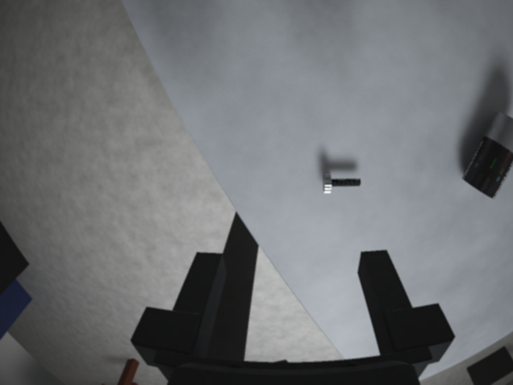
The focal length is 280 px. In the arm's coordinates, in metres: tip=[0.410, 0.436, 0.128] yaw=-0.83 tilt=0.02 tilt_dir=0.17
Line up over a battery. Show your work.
Battery: pixel (495, 154)
Spot straight below the gripper: (289, 198)
Error right in the image ≈ 0.150 m
Error up in the image ≈ 0.043 m
Image right, in the arm's axes = (cos(yaw), sin(yaw)) = (cos(-0.83), sin(-0.83)) = (0.675, -0.738)
Image up, in the arm's axes = (-sin(yaw), cos(yaw)) = (0.738, 0.675)
Move = error right × image right + error up × image up = 0.150 × (0.675, -0.738) + 0.043 × (0.738, 0.675) = (0.133, -0.082) m
Target = tip + move = (0.410, 0.436) + (0.133, -0.082) = (0.543, 0.354) m
Length of the move = √(0.133² + (-0.082)²) = 0.156 m
Lined up before moving (within 0.02 m)? 0.156 ≥ 0.02, so no
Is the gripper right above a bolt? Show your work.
Bolt: pixel (338, 182)
Spot straight below the gripper: (289, 198)
Error right in the image ≈ 0.033 m
Error up in the image ≈ 0.017 m
Image right, in the arm's axes = (cos(yaw), sin(yaw)) = (cos(-0.83), sin(-0.83)) = (0.675, -0.738)
Image up, in the arm's axes = (-sin(yaw), cos(yaw)) = (0.738, 0.675)
Move = error right × image right + error up × image up = 0.033 × (0.675, -0.738) + 0.017 × (0.738, 0.675) = (0.035, -0.013) m
Target = tip + move = (0.410, 0.436) + (0.035, -0.013) = (0.445, 0.423) m
Length of the move = √(0.035² + (-0.013)²) = 0.037 m
Lined up (within 0.02 m)? 0.037 ≥ 0.02, so no
